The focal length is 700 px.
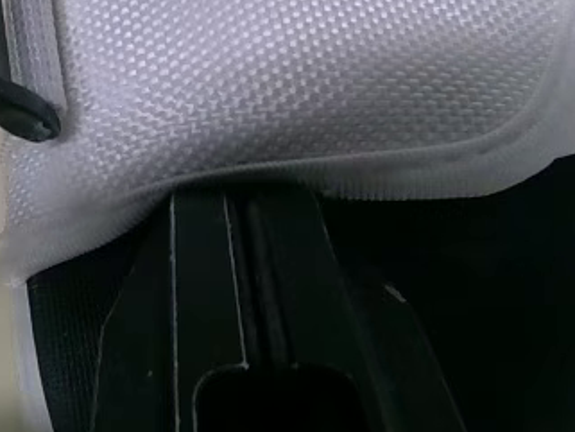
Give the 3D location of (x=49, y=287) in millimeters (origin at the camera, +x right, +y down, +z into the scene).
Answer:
(-34, 10, 98)

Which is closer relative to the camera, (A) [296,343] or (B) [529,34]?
(A) [296,343]

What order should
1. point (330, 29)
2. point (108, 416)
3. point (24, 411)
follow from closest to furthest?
point (108, 416) < point (330, 29) < point (24, 411)

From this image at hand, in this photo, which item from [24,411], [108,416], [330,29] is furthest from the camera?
[24,411]

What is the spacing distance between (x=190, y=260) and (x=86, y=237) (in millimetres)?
23

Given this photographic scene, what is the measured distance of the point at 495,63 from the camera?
8.6 cm

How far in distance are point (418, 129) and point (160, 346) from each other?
4.0cm

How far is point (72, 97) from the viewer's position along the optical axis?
0.082 meters

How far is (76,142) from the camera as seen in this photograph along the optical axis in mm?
82

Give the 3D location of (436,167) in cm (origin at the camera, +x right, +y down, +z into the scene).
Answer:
(1.8, -0.6, 8.8)

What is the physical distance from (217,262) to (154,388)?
15 millimetres

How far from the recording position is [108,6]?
84mm

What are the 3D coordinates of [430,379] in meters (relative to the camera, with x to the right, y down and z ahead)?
(0.013, 0.014, 0.068)

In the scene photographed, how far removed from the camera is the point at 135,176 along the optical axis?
0.081m

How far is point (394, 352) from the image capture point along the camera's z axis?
0.069 meters

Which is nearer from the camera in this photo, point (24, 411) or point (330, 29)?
point (330, 29)

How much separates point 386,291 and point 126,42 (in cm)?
4.2

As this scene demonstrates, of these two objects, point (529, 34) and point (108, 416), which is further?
point (529, 34)

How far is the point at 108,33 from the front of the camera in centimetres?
8.3

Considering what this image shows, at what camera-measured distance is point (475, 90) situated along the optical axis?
0.085 metres

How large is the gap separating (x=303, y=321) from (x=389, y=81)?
0.031m

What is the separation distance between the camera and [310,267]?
0.071 metres
